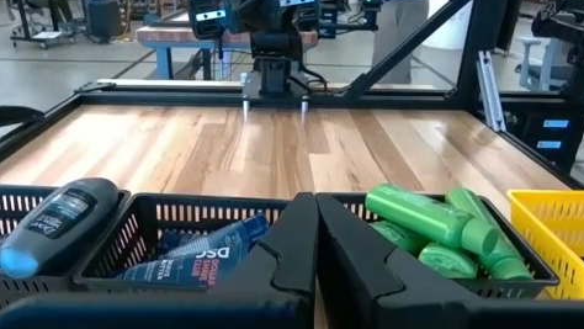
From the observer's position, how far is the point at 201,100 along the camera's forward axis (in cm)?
76.3

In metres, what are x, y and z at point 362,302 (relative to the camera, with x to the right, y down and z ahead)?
(0.011, 0.022, 0.066)

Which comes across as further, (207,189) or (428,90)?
(428,90)

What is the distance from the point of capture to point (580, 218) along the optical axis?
385 millimetres

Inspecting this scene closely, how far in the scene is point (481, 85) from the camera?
0.734 m

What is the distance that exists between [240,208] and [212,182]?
0.149 m

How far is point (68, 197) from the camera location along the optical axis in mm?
301

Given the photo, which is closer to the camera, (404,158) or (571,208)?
(571,208)

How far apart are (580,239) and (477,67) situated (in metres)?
0.434

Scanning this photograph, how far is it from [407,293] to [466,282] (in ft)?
0.804

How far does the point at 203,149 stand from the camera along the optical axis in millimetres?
580

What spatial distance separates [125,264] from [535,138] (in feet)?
2.600

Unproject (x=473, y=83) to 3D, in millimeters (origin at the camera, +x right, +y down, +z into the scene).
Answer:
(340, -153, 755)

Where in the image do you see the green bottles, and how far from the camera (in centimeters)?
(435, 234), 29.5 centimeters

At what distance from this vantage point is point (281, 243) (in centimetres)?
7.7

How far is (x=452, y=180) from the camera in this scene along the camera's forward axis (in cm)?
52.3

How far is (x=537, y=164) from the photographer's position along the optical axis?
576 mm

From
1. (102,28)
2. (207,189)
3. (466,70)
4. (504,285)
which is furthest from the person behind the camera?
(102,28)
